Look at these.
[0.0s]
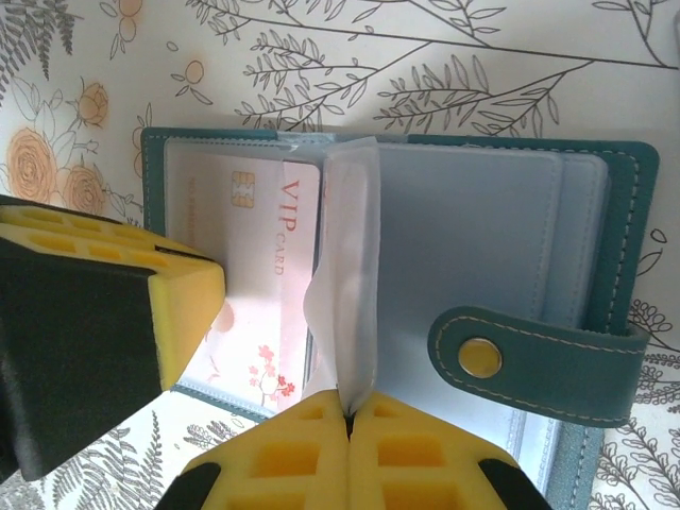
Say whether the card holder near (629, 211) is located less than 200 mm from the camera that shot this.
Yes

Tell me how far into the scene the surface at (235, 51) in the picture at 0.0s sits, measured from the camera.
140 mm

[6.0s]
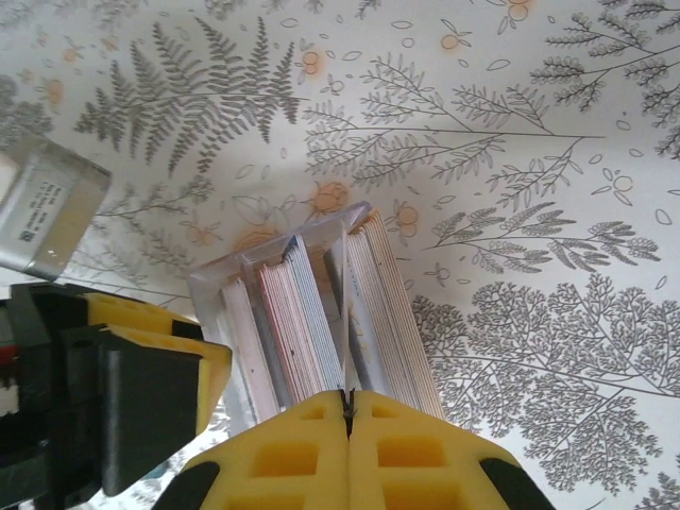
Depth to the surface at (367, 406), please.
82 mm

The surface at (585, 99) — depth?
209 mm

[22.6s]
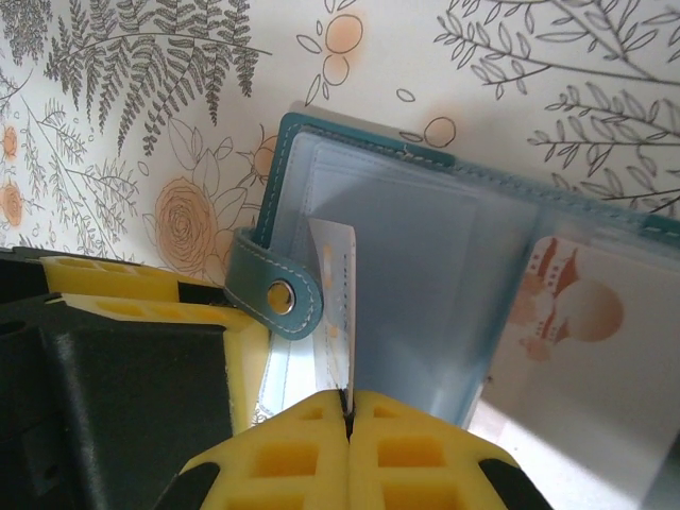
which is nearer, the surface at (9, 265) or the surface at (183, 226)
The surface at (9, 265)

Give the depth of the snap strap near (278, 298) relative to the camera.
115 mm

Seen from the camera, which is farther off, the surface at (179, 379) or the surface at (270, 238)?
The surface at (270, 238)

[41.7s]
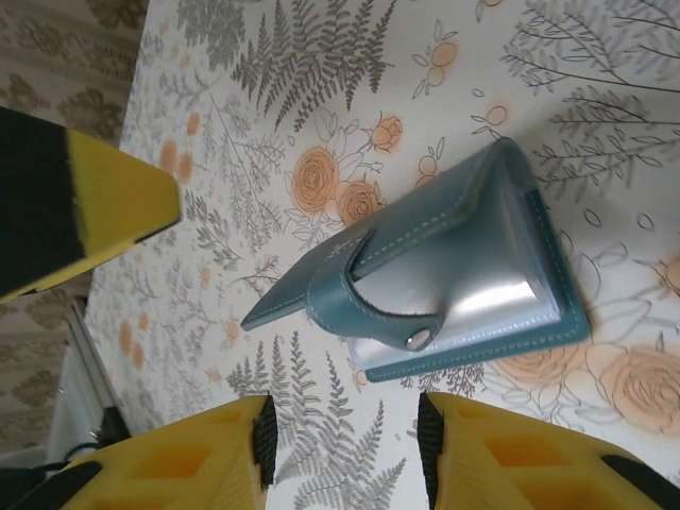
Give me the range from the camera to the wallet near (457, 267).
160 mm

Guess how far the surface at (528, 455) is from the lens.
71 mm

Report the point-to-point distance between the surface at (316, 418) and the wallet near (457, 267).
133 mm

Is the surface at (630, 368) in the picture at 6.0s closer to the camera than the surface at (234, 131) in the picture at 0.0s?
No

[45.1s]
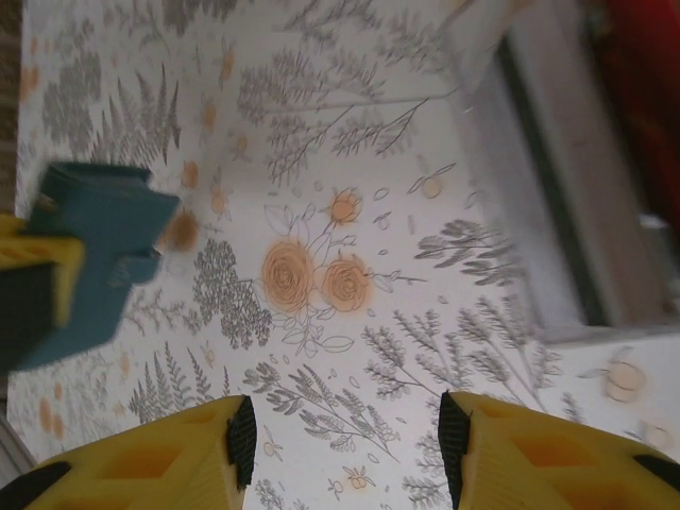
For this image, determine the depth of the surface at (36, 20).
477 mm

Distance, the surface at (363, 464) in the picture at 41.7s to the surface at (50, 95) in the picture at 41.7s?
527 mm

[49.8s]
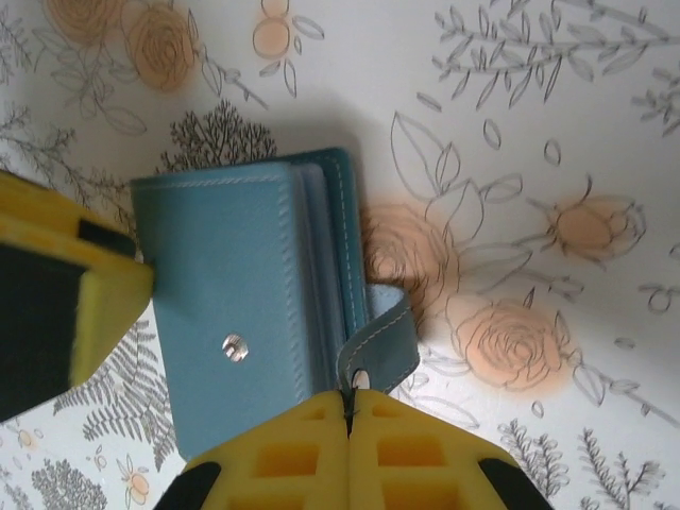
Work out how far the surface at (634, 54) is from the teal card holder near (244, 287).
111 mm

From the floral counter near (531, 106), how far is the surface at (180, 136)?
112 mm

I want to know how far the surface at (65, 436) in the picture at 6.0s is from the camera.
142 mm

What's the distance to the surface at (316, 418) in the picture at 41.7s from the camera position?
238 mm

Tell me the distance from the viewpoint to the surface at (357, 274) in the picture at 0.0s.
93 mm

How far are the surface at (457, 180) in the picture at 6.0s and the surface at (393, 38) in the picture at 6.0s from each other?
88 mm

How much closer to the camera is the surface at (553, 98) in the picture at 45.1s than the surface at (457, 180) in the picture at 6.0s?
116 mm

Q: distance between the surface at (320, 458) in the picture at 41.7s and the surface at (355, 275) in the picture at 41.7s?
159 mm

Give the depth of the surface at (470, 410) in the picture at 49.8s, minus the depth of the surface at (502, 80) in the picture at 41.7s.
-44 mm

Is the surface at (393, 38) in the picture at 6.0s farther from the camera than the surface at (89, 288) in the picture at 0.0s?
Yes

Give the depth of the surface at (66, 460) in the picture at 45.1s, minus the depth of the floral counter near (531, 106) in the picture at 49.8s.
-40 mm

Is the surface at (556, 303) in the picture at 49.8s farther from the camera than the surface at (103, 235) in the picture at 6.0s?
No

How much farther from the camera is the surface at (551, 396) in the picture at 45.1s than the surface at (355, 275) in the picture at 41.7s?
32 mm

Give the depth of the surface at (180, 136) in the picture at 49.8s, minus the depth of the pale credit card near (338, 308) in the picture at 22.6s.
36 mm

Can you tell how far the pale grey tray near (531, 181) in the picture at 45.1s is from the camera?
119 mm

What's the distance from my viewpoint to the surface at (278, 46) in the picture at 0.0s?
132 mm

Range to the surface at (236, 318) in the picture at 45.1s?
263 mm

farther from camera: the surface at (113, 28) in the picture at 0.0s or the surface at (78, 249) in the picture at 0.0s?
The surface at (113, 28) in the picture at 0.0s

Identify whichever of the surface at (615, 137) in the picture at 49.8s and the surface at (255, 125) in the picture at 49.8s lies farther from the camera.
The surface at (255, 125) in the picture at 49.8s

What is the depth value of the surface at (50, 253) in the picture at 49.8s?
101 mm

